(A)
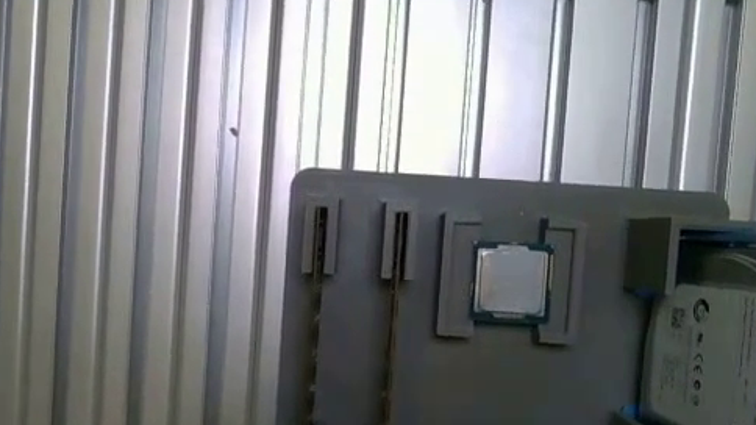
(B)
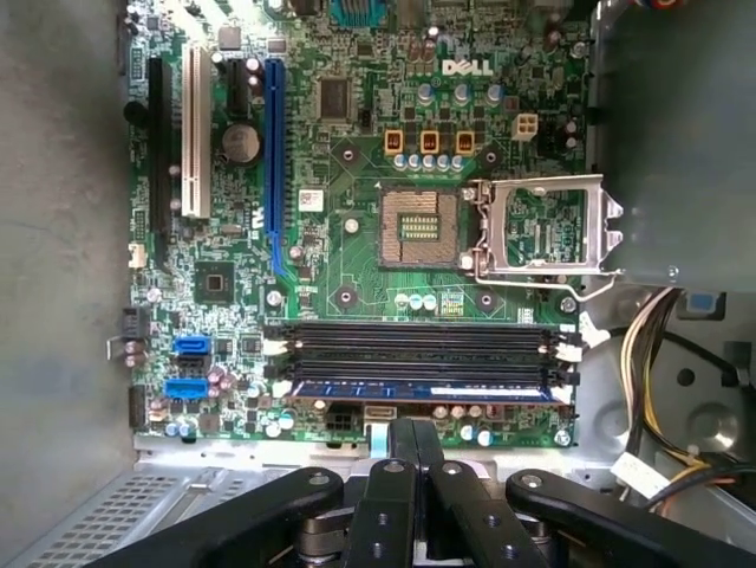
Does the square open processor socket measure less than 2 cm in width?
No.
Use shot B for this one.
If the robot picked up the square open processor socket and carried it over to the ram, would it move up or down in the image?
Down.
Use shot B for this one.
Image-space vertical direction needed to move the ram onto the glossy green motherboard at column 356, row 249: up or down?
Up.
